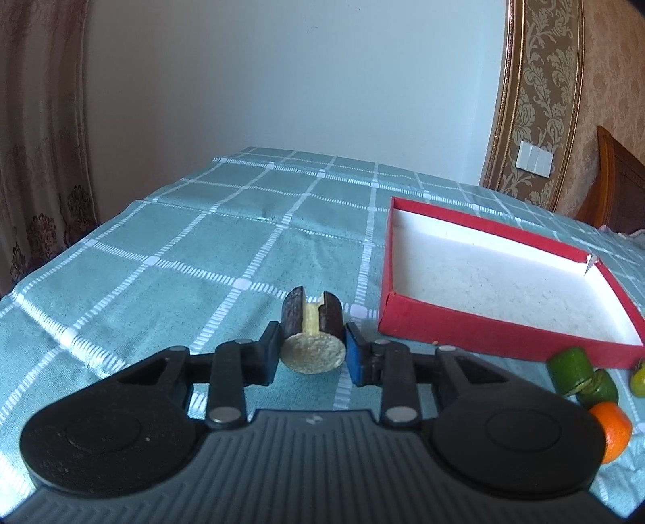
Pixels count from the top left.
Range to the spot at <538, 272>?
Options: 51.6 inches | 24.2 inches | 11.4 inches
11.4 inches
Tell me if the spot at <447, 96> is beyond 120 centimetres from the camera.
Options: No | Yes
No
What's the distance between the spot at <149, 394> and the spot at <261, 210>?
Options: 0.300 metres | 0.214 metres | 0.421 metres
0.300 metres
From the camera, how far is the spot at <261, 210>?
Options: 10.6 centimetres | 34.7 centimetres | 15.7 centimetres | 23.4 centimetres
34.7 centimetres
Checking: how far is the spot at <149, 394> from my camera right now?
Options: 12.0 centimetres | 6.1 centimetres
6.1 centimetres
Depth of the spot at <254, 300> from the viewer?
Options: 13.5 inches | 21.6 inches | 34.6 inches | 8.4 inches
8.4 inches
